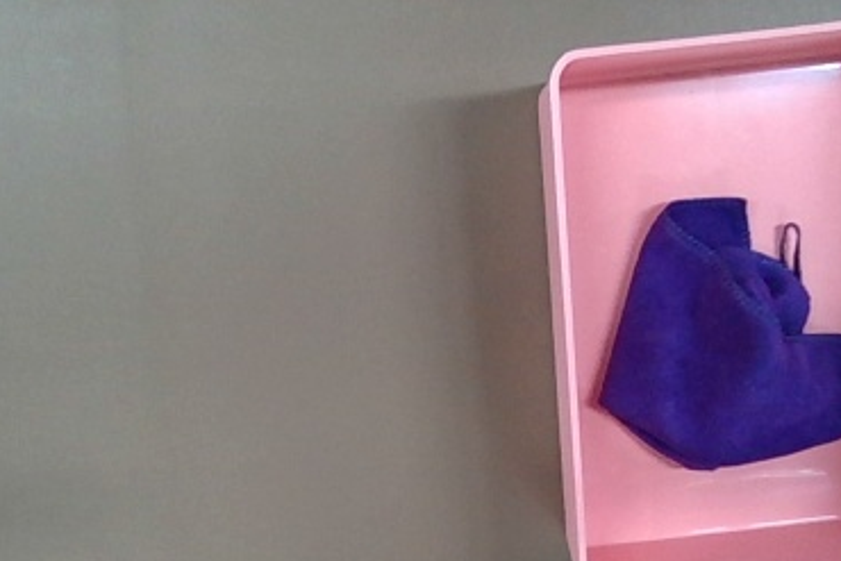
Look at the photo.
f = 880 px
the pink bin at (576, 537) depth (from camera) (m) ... 0.496
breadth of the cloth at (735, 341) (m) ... 0.164
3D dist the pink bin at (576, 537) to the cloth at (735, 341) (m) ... 0.152
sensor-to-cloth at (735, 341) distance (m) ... 0.521
